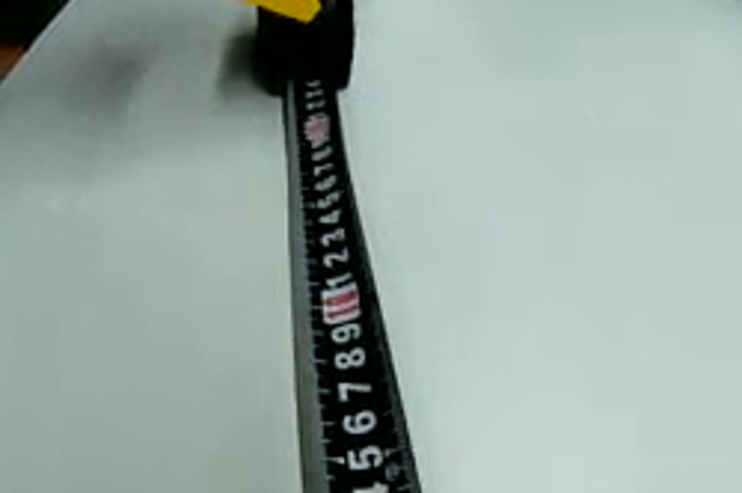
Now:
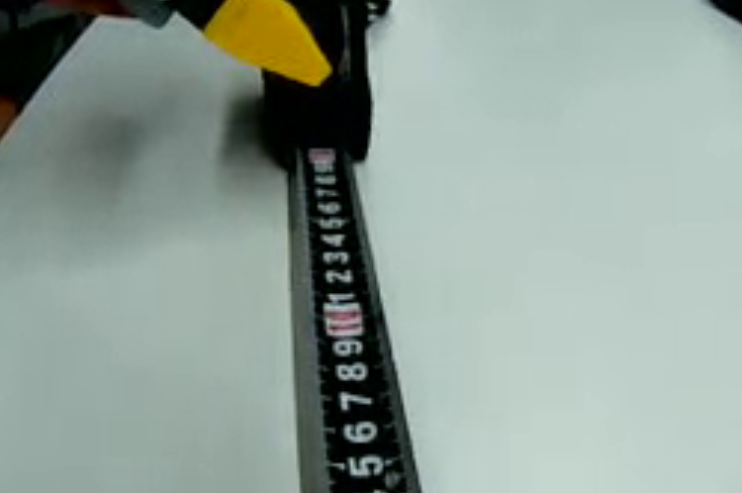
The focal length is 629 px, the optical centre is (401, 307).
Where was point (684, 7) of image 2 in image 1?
out of view
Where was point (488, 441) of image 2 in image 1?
[447, 328]
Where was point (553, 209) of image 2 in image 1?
[526, 137]
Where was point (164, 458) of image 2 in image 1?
[153, 339]
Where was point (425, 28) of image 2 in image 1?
out of view
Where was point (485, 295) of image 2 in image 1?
[455, 207]
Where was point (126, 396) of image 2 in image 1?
[121, 288]
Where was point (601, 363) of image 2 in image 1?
[558, 269]
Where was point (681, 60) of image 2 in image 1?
[666, 16]
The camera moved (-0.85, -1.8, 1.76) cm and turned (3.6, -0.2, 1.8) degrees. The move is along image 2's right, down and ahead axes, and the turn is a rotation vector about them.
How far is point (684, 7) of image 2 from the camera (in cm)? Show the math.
Same point in image 1: out of view, so can't triangulate
Depth by eye ≈ 46.3 cm
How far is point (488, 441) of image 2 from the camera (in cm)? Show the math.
Same point in image 1: (447, 328)
Lens distortion: small
Corrected for the turn = (447, 328) rotated by (-3.6, 0.2, -1.8) degrees = (451, 366)
Disparity in y = 366 - 441 = -75 px
Pixels from centre = 366 - 307 = 59 px
Depth = (focal length × move down - pixels from centre × move ahead) / disparity = (629 × (-1.8) - 59 × 1.76) / (-75) = (-1132.2 - 103.84) / (-75) = -1236.04 / (-75) = 16.5 cm
